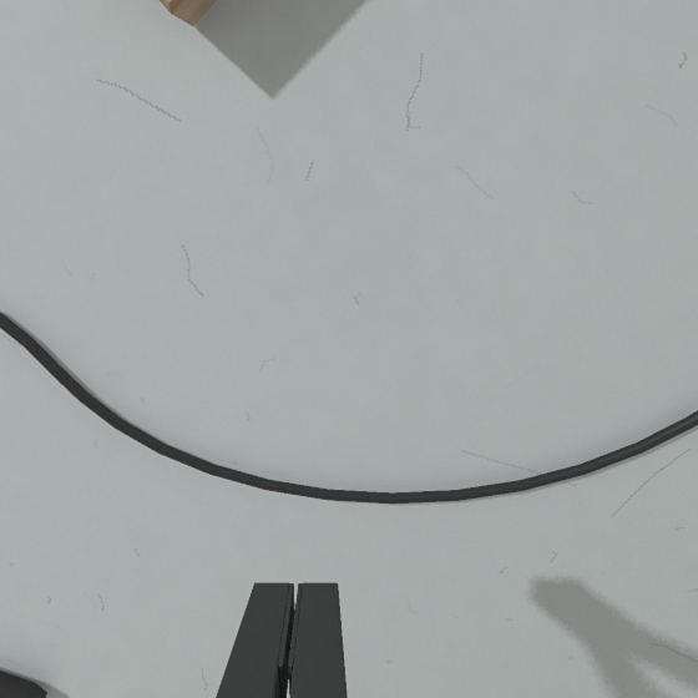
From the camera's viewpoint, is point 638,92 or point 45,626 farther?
point 45,626

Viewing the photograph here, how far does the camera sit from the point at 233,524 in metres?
0.21

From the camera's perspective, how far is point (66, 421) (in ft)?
0.64

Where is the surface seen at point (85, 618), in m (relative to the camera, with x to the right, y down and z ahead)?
(-0.110, 0.112, 0.231)

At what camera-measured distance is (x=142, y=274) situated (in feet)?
0.57

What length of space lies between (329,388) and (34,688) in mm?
193

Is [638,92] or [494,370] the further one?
[494,370]

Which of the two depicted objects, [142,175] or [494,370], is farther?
[494,370]

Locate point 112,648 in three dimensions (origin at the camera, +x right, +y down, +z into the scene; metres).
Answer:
(-0.101, 0.128, 0.237)

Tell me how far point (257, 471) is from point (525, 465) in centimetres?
9.7

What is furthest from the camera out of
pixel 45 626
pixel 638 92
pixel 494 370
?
pixel 45 626

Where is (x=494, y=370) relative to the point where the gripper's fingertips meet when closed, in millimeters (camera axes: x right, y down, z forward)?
(59, -43, 78)

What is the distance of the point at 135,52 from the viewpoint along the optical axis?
152 millimetres

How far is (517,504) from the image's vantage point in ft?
0.68

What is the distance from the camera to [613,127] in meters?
0.16

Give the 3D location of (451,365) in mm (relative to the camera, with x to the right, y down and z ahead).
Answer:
(34, 6, 186)

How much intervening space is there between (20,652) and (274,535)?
130 mm

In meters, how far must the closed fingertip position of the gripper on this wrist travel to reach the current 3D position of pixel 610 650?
0.19

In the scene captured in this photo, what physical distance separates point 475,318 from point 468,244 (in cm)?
2.4

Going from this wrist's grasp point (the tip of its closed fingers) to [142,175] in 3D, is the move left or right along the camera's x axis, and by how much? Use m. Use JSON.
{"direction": "left", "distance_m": 0.051}

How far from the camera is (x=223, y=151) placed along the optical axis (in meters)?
0.16

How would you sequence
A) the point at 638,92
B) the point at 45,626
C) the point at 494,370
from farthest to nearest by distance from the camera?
the point at 45,626
the point at 494,370
the point at 638,92

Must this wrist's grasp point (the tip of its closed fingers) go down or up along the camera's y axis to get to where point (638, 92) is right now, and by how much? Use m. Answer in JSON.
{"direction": "up", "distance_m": 0.121}

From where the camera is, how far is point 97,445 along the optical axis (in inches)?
7.84

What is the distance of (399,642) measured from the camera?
0.23 meters

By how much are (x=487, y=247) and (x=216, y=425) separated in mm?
110

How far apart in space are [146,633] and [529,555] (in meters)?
0.16
